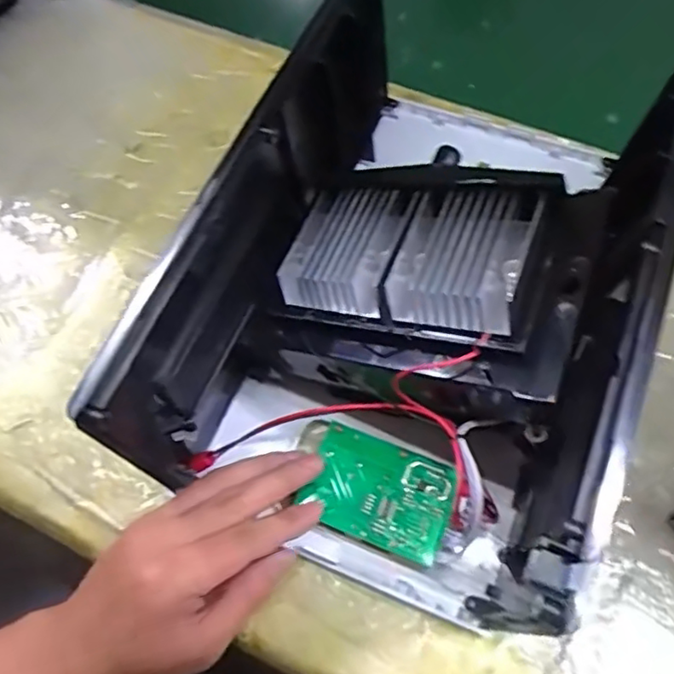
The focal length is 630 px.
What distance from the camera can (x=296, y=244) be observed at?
37.0 cm

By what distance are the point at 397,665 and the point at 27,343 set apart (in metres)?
0.310

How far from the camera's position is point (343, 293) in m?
0.340

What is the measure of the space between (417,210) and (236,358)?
14.3 centimetres

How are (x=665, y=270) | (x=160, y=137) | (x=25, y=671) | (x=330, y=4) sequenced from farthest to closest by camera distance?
(x=160, y=137)
(x=330, y=4)
(x=25, y=671)
(x=665, y=270)

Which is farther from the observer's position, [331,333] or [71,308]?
[71,308]

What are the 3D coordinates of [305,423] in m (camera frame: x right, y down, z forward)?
(-0.019, 0.054, 0.393)

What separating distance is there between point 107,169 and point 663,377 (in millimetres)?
431

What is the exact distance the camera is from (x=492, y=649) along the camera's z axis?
33.9cm

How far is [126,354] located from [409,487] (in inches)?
6.95

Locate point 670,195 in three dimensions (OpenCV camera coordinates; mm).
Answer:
(162, -69, 296)

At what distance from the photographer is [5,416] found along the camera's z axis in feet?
1.327

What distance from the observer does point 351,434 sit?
14.81 inches

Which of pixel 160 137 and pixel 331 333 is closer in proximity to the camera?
pixel 331 333

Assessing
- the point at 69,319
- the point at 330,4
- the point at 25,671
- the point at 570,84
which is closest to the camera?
the point at 25,671

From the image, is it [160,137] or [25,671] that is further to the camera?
[160,137]

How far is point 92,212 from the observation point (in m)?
0.476

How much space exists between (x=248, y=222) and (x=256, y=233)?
0.040 feet

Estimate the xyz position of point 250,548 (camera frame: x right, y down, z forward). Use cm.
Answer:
(-4.3, 10.7, 32.2)

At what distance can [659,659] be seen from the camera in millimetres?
331

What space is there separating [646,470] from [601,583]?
0.072m

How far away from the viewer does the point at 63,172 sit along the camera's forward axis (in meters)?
0.499

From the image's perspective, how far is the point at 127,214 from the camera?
0.471 meters
